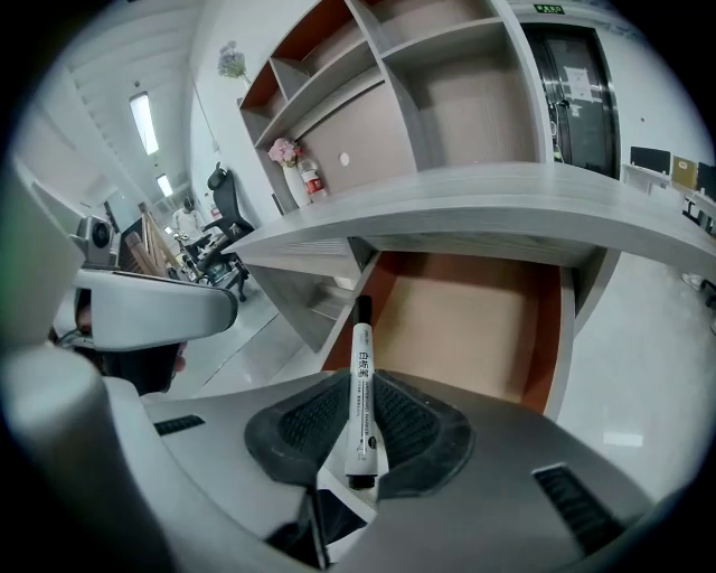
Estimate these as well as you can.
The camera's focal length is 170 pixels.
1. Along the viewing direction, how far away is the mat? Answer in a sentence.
I don't see the mat anywhere in the frame.
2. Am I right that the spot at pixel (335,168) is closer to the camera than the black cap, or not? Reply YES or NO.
NO.
